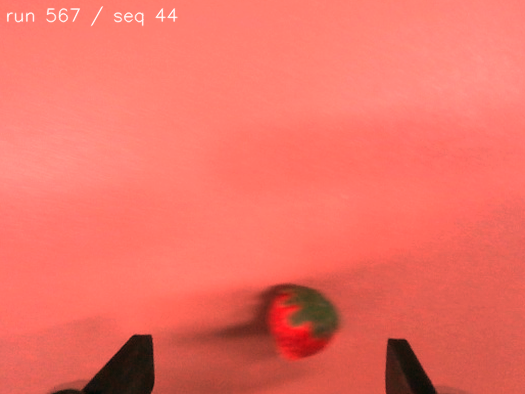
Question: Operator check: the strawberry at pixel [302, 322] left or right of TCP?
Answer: right

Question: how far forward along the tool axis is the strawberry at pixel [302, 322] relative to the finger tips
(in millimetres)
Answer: 9 mm

